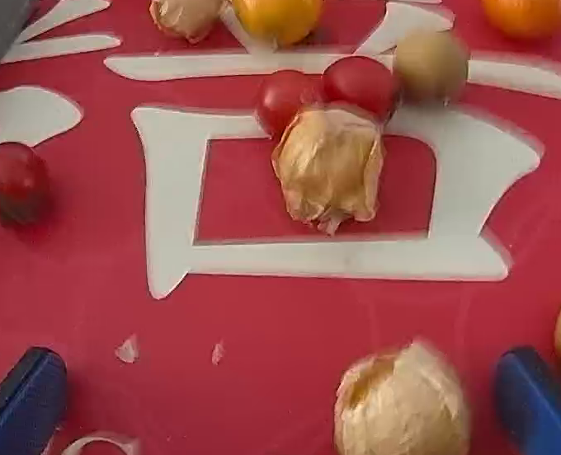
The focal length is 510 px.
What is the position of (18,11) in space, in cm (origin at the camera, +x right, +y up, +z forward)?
(-11.3, 9.2, 18.3)

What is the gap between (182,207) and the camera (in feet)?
0.46

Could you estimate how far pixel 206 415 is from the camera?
11.0 centimetres

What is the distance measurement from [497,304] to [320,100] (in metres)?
0.08

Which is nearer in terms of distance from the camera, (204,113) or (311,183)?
(311,183)

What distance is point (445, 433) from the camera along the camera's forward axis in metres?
0.09

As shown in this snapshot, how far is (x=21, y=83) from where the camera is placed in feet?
0.57

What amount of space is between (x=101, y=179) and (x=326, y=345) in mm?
82

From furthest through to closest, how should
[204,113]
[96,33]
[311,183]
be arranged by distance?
[96,33]
[204,113]
[311,183]

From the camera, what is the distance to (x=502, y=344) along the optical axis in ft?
0.39

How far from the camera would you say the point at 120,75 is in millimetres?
173

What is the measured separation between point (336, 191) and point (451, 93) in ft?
0.19

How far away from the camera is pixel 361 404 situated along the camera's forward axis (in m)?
0.09

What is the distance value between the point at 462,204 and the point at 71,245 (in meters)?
0.11

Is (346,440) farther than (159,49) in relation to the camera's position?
No

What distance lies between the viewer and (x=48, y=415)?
98mm

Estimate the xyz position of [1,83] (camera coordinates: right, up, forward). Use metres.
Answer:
(-0.111, 0.056, 0.173)

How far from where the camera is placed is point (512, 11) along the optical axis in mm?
171

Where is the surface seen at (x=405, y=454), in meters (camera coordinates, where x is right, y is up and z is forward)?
(0.024, -0.043, 0.088)

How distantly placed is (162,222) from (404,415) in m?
0.08

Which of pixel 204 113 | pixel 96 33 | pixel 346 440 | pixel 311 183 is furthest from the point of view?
pixel 96 33

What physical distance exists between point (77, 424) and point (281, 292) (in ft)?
0.20

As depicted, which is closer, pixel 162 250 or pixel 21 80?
pixel 162 250
